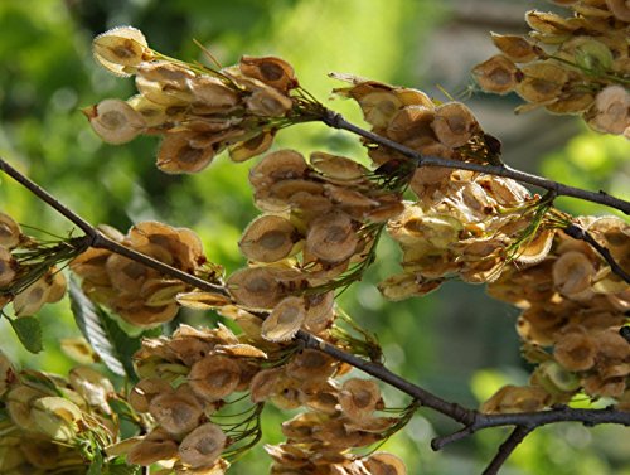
The real-world distance between the small stem at <391, 379> and the cluster of elm seeds at <192, 102> is approximately ten centimetres.
The real-world distance between the green leaf at <103, 334> and the dry brown seed cluster at <241, 368> is approximately nine centimetres.
The real-world distance between the thin twig at <155, 263> and the brown seed pod at <515, 400> is approximately eleven centimetres.
The real-world distance between the spot at <570, 367> and the spot at <25, 330> is approximately fifteen centimetres.
The real-world distance between the spot at <625, 400> and the spot at <587, 315> is approximately three centimetres.
